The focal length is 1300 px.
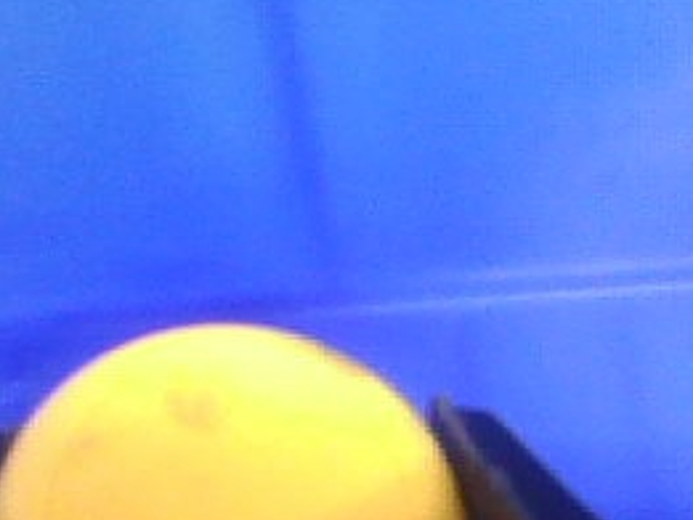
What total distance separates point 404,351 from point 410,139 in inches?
1.72

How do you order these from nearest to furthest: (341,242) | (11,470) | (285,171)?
(11,470) < (285,171) < (341,242)

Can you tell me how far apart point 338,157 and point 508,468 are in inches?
2.48

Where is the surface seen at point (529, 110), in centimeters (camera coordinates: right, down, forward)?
(2.1, -1.7, 15.2)

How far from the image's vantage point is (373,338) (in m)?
0.19

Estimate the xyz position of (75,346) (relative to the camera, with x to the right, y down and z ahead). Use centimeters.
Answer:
(-4.0, 1.3, 19.1)

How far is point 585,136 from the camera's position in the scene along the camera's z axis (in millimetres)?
159

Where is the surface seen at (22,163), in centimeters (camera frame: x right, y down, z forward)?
(-3.8, -1.1, 15.2)

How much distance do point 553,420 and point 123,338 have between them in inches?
2.43

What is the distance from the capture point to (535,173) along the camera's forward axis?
166mm

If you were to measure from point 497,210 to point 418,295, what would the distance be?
0.074 feet

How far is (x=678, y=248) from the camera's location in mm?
190

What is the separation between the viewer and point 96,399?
105mm

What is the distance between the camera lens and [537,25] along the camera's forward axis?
13.6 cm

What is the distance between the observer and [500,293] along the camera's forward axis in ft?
0.63

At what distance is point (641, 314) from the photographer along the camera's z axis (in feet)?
0.62

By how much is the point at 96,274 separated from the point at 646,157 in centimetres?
7.5

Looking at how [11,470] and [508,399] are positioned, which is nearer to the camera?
[11,470]

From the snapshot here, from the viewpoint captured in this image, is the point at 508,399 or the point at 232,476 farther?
the point at 508,399

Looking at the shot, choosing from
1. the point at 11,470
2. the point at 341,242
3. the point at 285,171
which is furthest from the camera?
the point at 341,242

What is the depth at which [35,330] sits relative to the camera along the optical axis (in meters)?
0.19

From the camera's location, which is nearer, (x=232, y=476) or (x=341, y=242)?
(x=232, y=476)

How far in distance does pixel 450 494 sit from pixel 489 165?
6.8cm
